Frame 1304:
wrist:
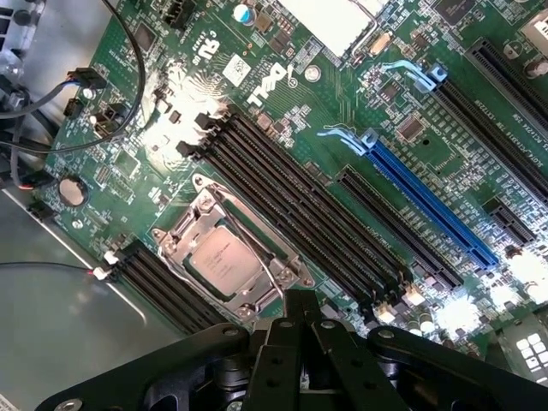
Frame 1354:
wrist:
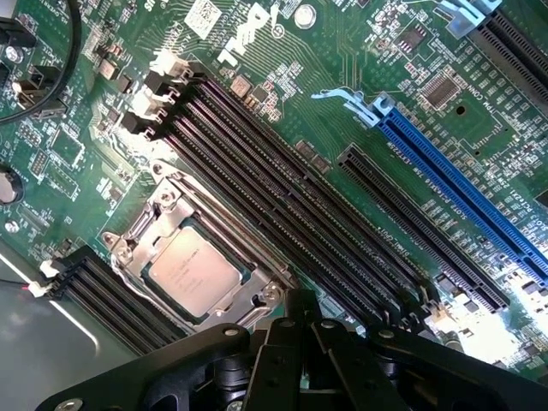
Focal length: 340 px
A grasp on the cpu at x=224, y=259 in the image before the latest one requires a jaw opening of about 41 millimeters.
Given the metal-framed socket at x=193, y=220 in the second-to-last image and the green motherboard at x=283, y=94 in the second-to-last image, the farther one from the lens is the metal-framed socket.
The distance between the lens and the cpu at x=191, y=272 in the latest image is 173 millimeters.
